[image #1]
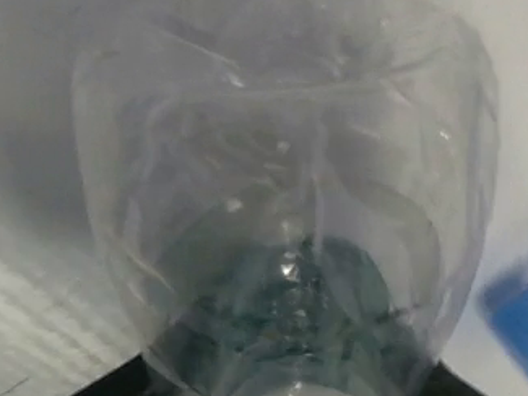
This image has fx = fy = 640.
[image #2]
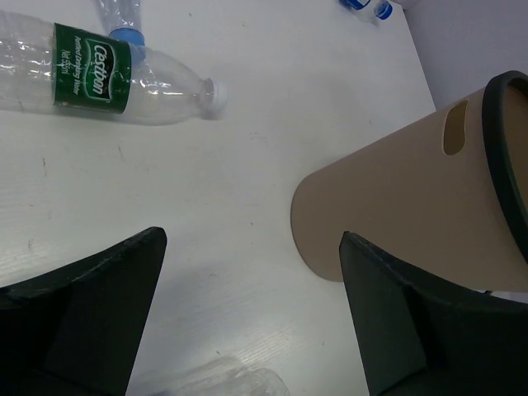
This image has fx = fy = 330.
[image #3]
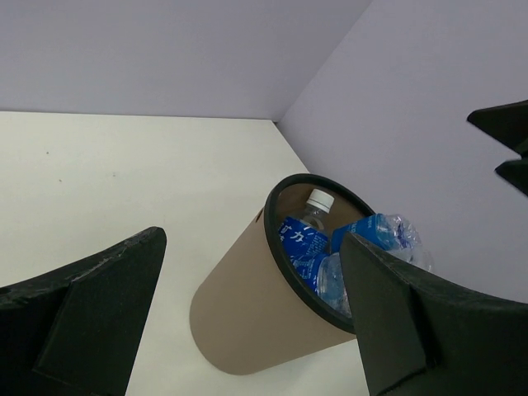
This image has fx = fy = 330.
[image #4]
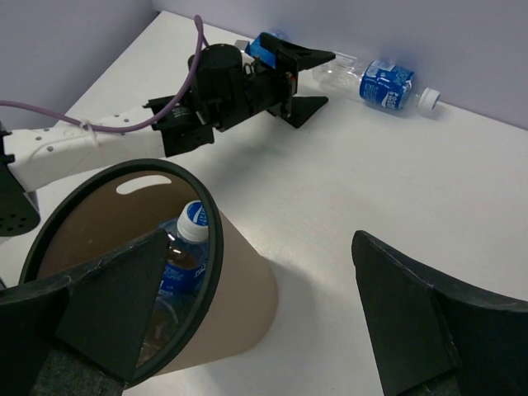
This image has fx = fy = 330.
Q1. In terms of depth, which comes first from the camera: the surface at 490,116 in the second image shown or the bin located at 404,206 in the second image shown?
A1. surface at 490,116 in the second image shown

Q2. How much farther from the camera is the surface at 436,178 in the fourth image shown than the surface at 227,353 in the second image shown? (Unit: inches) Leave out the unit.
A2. 5.6

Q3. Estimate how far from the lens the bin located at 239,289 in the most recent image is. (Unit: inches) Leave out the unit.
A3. 12.1

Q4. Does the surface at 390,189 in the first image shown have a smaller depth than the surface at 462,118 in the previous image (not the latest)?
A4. yes

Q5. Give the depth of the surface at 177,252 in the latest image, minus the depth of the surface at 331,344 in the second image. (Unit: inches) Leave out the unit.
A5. -4.6

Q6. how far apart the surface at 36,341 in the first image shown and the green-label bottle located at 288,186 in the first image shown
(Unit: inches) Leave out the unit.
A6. 2.7

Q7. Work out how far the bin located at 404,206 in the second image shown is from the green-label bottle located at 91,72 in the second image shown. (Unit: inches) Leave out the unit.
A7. 11.1

